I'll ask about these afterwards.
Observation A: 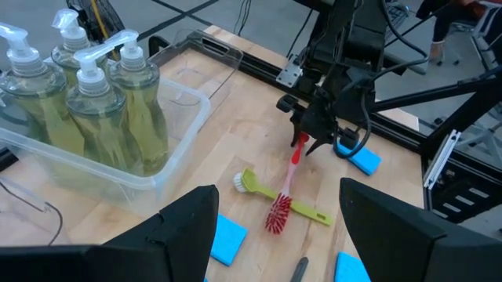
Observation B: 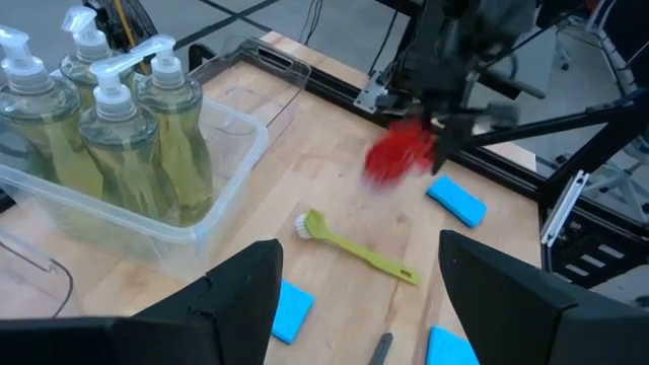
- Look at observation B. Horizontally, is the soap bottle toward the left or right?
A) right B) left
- B) left
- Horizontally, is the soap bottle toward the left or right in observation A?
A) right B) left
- B) left
